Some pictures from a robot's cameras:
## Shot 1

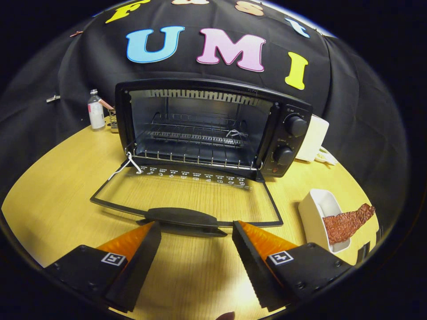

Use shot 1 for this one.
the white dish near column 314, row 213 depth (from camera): 0.165m.
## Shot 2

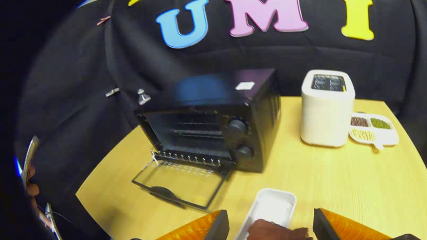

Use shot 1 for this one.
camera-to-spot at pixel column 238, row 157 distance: 0.292m.
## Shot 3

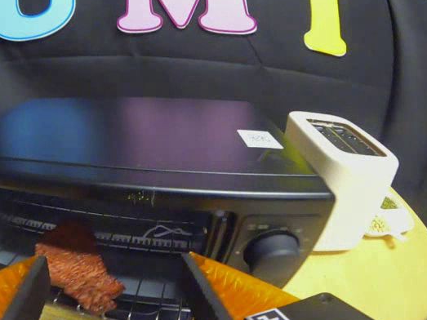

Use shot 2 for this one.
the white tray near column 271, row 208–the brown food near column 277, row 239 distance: 0.096m.
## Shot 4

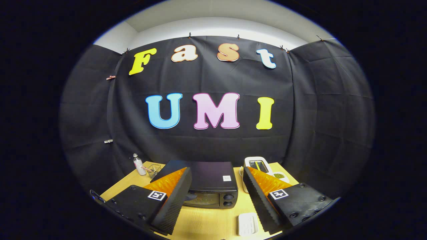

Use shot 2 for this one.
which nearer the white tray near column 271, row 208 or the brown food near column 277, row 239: The brown food.
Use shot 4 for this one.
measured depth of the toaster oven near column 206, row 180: 0.362m.
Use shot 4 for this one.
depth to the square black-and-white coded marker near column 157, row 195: 0.059m.
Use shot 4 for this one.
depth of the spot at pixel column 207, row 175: 0.391m.
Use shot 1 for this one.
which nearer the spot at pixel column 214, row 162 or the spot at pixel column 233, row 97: The spot at pixel column 233, row 97.
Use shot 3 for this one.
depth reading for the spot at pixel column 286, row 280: 0.173m.
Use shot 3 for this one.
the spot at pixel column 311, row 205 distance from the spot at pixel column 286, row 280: 0.072m.
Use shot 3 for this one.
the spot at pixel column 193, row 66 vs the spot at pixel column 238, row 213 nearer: The spot at pixel column 238, row 213.
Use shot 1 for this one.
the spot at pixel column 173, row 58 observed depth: 0.527m.
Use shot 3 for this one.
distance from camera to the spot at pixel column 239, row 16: 0.589m.
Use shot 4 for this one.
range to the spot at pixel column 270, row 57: 0.774m.
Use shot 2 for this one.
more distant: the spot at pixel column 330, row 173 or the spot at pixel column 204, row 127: The spot at pixel column 204, row 127.
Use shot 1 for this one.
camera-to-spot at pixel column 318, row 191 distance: 0.199m.
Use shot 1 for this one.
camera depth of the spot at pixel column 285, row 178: 0.306m.
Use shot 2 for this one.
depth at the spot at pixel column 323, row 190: 0.256m.
